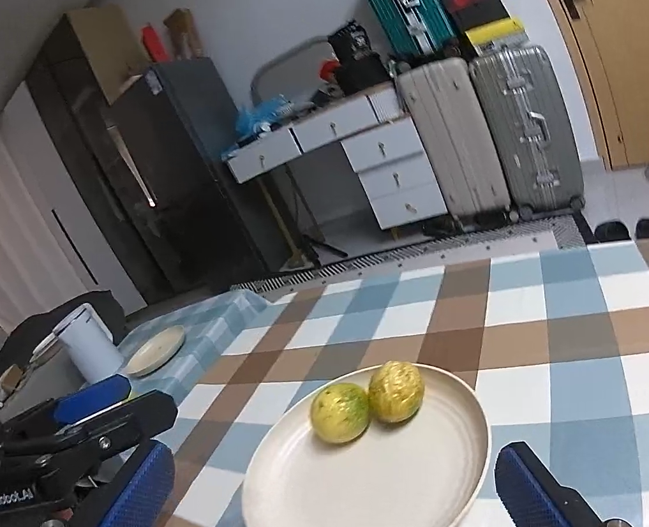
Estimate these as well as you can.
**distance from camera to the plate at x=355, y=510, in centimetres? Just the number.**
29.6

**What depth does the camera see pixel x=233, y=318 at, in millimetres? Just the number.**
1158

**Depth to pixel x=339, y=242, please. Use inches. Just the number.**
118.6

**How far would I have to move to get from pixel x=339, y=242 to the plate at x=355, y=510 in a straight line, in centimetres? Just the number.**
274.3

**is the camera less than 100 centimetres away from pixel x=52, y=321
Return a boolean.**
False

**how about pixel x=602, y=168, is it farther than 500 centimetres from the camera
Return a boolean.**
False

